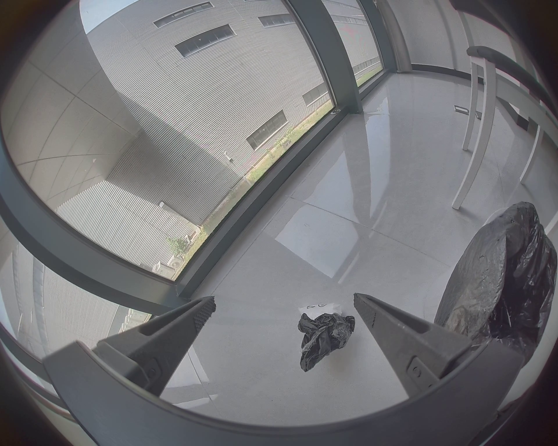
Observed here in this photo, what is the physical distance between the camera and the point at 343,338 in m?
0.209

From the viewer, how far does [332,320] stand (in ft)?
0.740

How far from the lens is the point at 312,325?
0.221 metres

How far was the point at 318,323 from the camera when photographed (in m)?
0.224
